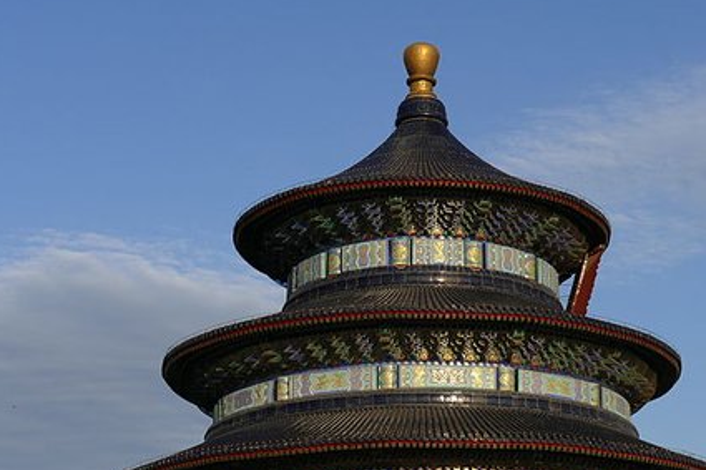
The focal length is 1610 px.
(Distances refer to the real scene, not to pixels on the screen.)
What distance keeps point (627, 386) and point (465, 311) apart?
8332 millimetres

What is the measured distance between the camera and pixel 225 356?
2105 inches

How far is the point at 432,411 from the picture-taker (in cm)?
4880

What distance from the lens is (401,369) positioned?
50321 mm

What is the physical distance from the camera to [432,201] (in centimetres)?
5440

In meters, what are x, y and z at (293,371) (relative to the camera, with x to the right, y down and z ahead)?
(-1.92, 4.38, 51.86)

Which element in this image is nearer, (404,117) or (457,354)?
(457,354)

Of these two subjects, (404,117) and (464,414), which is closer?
(464,414)

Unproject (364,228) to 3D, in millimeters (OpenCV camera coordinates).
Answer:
(396, -225, 54819)

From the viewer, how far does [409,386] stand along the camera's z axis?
5018cm

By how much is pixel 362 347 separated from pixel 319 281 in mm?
5286

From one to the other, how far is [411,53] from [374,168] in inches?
290

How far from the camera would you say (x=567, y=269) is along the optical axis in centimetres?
5904

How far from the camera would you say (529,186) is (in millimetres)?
54533

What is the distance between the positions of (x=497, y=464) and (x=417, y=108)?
58.2 ft

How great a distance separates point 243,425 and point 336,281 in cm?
603

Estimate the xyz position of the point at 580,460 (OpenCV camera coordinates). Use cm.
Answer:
(679, 674, 4779)

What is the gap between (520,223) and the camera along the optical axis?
55551mm

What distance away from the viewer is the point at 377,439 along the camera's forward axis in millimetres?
46039

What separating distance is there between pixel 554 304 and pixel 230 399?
38.1 feet
